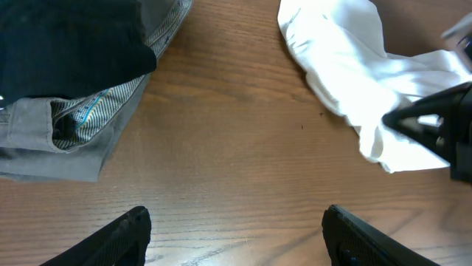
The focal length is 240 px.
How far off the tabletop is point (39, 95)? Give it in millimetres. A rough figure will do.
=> Approx. 97 millimeters.
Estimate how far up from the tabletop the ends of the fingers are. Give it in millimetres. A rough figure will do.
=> Approx. 209 millimeters.
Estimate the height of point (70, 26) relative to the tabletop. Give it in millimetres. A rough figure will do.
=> Approx. 101 millimeters.
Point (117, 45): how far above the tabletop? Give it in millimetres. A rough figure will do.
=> Approx. 95 millimeters.
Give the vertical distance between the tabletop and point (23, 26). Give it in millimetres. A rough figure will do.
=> Approx. 104 millimeters.
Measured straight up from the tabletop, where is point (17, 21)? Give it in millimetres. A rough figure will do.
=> Approx. 104 millimeters.
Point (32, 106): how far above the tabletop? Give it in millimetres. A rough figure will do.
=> Approx. 96 millimeters.
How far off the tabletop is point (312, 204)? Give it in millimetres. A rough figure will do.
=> Approx. 0 millimeters.
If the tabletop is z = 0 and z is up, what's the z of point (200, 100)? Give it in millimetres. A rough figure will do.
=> Approx. 0 millimeters.
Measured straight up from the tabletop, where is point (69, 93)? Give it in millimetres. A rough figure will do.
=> Approx. 95 millimeters.
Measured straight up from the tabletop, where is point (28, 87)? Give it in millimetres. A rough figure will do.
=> Approx. 97 millimeters.
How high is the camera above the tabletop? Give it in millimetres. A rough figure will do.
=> Approx. 303 millimeters.
